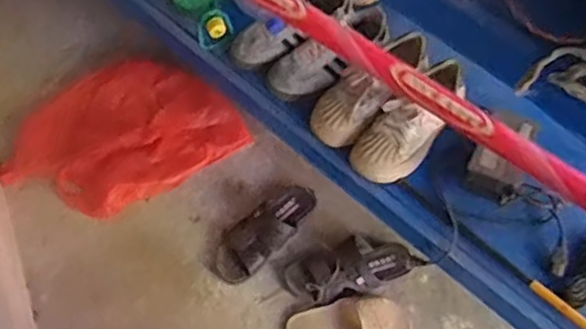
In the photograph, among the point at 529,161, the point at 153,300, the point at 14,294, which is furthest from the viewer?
the point at 153,300

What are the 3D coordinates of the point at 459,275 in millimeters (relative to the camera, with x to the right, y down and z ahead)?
(271, 184, 1130)

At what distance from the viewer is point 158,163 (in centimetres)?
146.3

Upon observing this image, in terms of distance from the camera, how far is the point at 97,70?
156.5 cm

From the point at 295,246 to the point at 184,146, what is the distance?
33.2 cm

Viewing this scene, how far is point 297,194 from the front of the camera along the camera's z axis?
142.0cm

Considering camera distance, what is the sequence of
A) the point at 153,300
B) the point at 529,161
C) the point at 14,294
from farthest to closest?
the point at 153,300, the point at 14,294, the point at 529,161

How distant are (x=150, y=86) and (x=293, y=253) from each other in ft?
1.683

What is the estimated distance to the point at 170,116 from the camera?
154.9 cm

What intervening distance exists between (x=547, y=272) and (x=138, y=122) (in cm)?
91.5

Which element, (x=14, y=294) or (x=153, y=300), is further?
(x=153, y=300)

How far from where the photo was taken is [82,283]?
4.428ft

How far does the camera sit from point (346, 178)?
118.6cm

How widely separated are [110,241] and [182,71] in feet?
1.384

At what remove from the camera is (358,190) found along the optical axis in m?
1.183

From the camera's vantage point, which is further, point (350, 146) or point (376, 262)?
point (376, 262)

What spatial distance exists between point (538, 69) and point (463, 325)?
797mm

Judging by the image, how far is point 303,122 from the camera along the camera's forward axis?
119.1 centimetres

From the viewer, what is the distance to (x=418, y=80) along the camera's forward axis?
0.528m

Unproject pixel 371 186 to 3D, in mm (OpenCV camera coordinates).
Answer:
(130, 39, 1164)

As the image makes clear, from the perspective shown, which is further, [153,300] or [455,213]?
[153,300]

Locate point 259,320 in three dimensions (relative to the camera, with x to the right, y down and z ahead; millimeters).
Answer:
(-70, 317, 1359)

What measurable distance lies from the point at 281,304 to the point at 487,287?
1.452 ft
